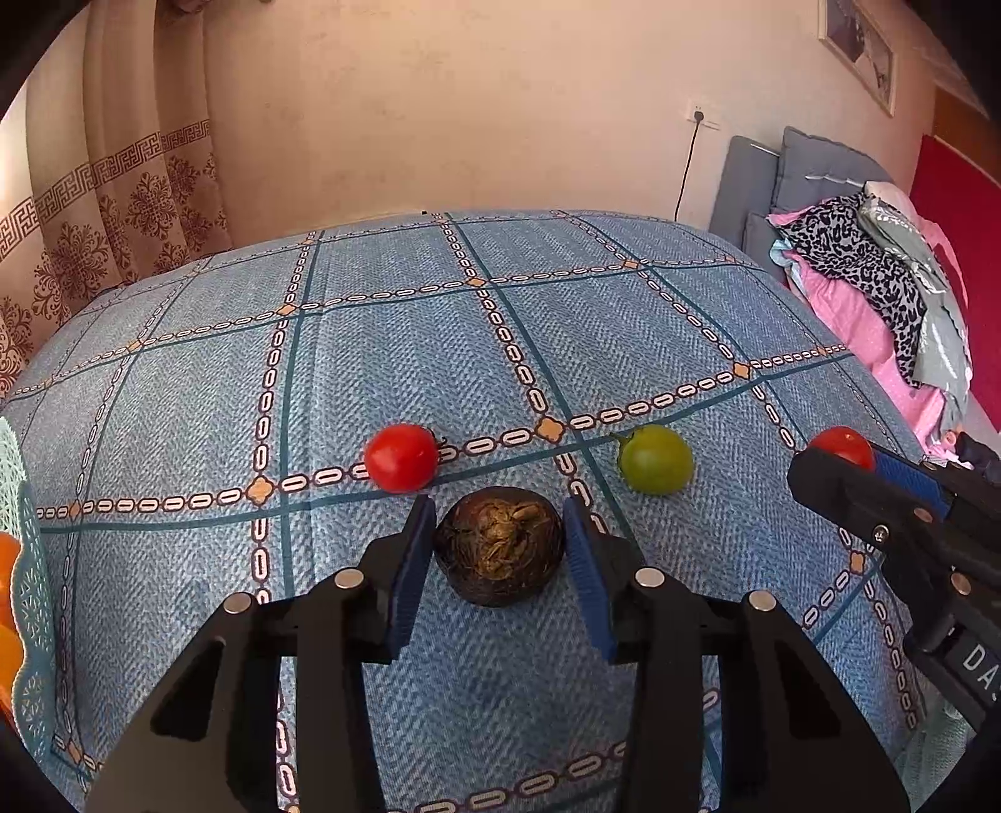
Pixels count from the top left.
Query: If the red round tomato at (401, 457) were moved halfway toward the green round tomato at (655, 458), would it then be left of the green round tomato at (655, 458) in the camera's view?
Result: yes
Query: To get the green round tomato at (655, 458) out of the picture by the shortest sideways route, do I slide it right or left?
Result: right
